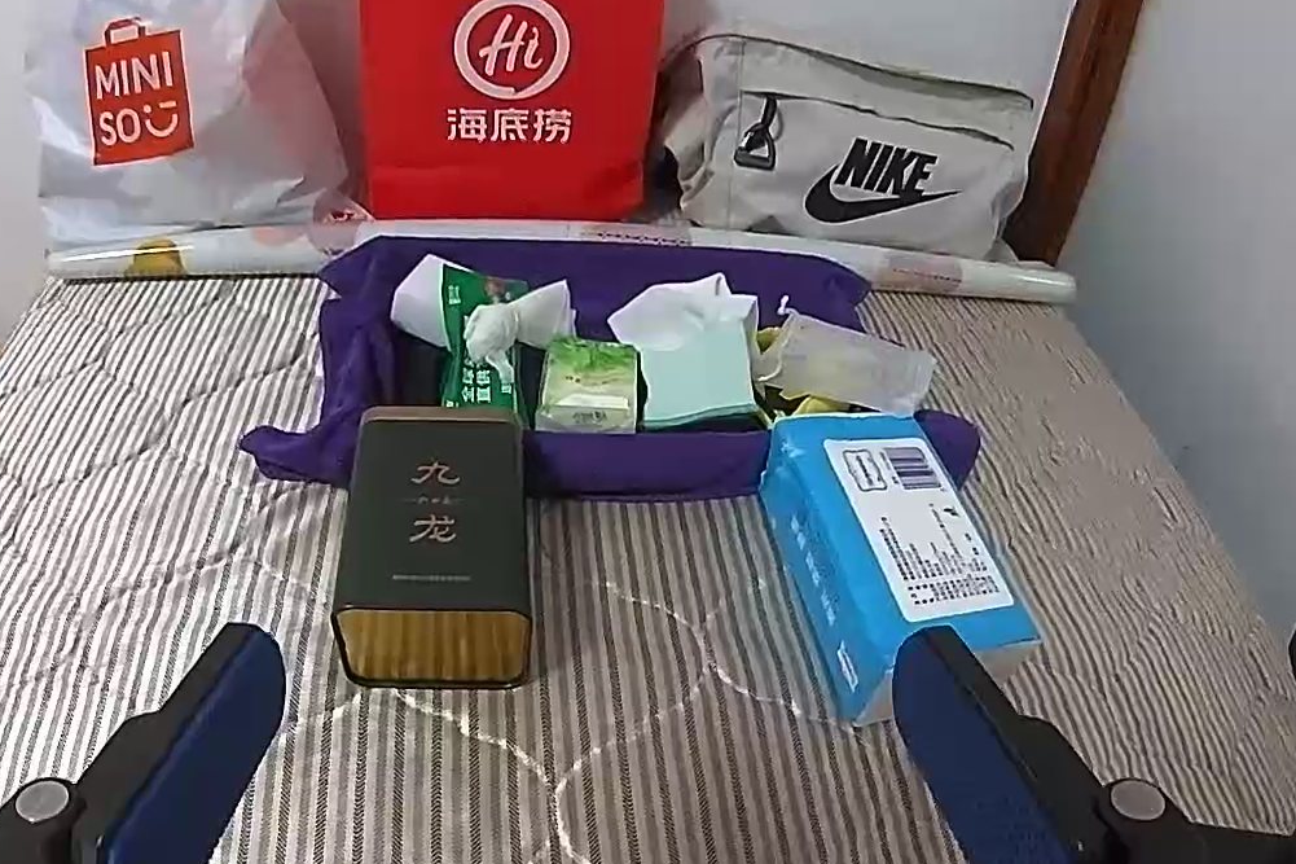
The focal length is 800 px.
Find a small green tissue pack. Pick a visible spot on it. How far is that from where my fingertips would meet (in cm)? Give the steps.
Where the fingertips would meet: pixel (587, 620), depth ≈ 13.1 cm
Small green tissue pack: pixel (591, 386), depth ≈ 45.7 cm
Ahead = object depth − fingertip depth = 45.7 − 13.1 = 32.6 cm
Right of the fingertips ≈ 0.1 cm
Down from the fingertips ≈ -5.0 cm
Total distance = √(ahead² + right² + down²) = √(32.6² + 0.1² + (-5.0)²) = 33.0 cm
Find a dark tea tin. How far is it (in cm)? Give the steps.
Location: (435, 551)
Edges: (339, 547), (528, 547)
Span in the image = 528 − 339 = 189 px
Actual span ≈ 7.8 cm
Depth = focal length × actual span ÷ span in the image = 800 × 7.8 ÷ 189 = 33.0 cm
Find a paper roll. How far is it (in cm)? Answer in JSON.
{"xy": [966, 270], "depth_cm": 63.1}
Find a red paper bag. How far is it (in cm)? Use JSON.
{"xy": [513, 56], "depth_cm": 54.9}
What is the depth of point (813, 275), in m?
0.573
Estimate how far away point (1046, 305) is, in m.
0.668
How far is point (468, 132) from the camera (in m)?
0.586
